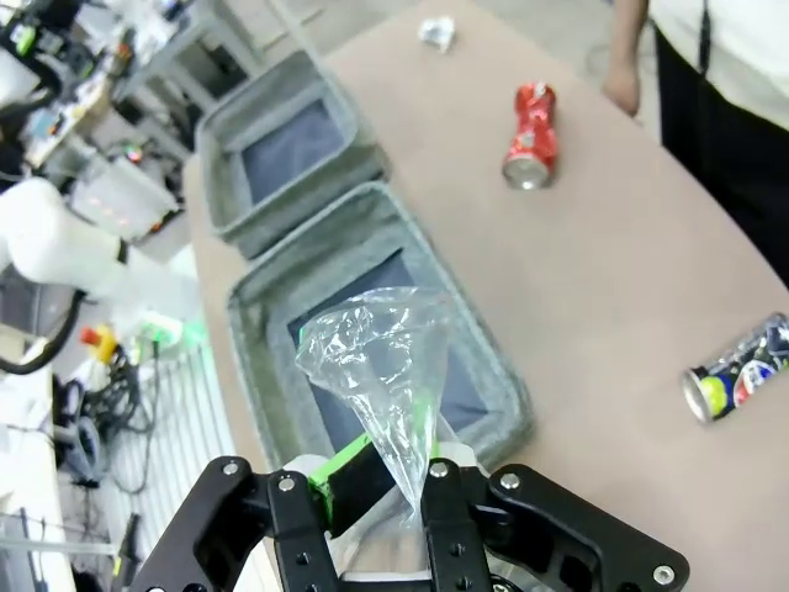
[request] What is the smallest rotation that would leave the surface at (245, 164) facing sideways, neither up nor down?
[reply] 85 degrees
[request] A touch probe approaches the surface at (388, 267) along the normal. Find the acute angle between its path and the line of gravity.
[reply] 5 degrees
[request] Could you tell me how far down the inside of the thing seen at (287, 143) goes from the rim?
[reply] 8.1 centimeters
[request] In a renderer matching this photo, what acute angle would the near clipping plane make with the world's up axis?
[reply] 57 degrees
